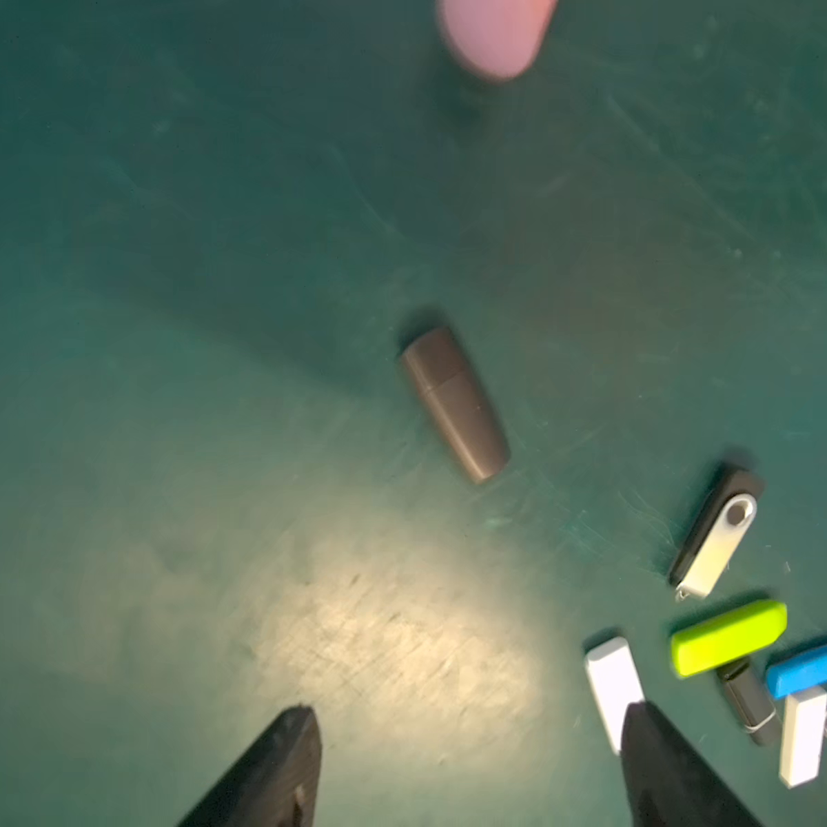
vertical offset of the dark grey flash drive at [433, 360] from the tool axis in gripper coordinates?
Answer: up 3.8 centimeters
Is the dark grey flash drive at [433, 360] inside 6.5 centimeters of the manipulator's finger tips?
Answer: no
